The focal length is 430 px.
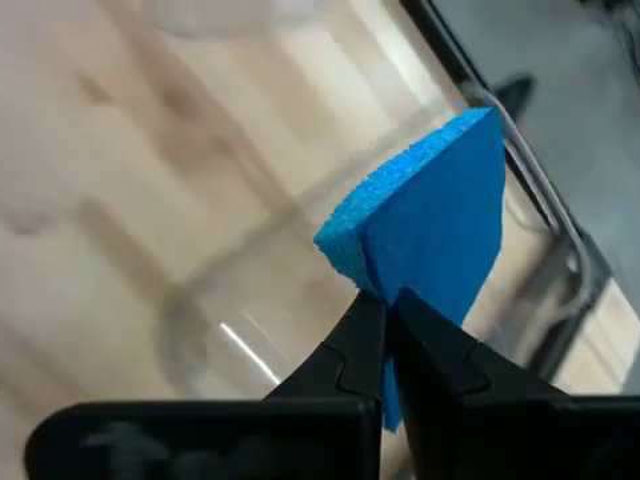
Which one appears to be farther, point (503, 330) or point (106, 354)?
point (503, 330)

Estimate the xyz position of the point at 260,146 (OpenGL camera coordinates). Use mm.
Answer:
(-41, 66, -308)

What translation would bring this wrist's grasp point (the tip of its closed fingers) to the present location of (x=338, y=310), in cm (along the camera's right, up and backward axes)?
(-0.6, -3.1, -20.4)

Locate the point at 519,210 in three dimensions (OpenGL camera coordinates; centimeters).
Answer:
(19.7, 3.0, -41.4)

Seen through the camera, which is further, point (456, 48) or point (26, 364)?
point (456, 48)

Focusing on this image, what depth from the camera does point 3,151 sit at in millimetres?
246

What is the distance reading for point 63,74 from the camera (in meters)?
0.27

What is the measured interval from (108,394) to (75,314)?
4.7cm

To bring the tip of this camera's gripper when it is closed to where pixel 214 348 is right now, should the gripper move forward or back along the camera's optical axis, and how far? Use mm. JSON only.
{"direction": "forward", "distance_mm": 164}

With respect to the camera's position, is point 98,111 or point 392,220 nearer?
point 392,220

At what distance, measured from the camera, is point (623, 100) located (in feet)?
6.38

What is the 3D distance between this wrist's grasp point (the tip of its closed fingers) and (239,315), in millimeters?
190

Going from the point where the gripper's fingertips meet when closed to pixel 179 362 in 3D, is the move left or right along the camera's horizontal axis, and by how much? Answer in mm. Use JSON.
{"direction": "left", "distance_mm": 102}

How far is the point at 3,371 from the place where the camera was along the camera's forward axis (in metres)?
0.23

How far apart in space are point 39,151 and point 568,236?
0.44 meters

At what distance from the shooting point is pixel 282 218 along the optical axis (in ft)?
1.00

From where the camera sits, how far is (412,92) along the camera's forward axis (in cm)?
37.9

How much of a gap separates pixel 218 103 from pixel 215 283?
122 mm

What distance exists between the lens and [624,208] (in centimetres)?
177.9

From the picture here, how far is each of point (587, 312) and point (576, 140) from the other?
1.62 meters

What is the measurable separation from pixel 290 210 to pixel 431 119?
0.17 meters

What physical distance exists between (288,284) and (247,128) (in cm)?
11.2

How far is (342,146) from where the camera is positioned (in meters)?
0.34

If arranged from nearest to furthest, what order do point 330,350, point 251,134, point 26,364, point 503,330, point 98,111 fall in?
point 330,350 → point 26,364 → point 98,111 → point 251,134 → point 503,330

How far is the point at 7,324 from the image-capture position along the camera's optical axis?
0.23m

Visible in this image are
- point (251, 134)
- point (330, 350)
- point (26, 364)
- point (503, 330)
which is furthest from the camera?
point (503, 330)

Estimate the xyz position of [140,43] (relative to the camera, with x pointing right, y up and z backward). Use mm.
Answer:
(-115, 126, -287)
